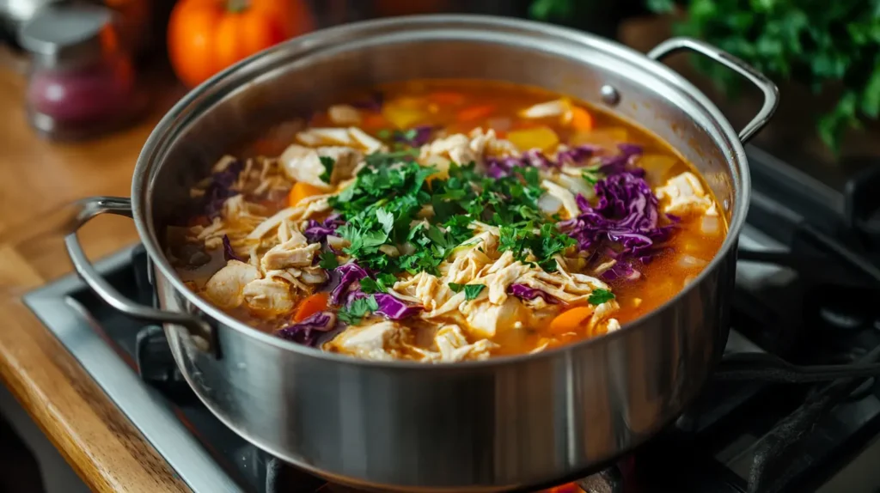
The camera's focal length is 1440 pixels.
Tell me the distance between the yellow vegetable piece at (534, 138) and the soup at (449, 226). Measure in centimeters. Leave out the unit. Answer: 11.1
Measure the soup at (449, 226) for me, longest side. Measure in centimeters. Leave out the unit. Answer: 25.6
The length of the yellow vegetable piece at (534, 138) is what, in centimeters? Leave out the unit. Answer: 2.7
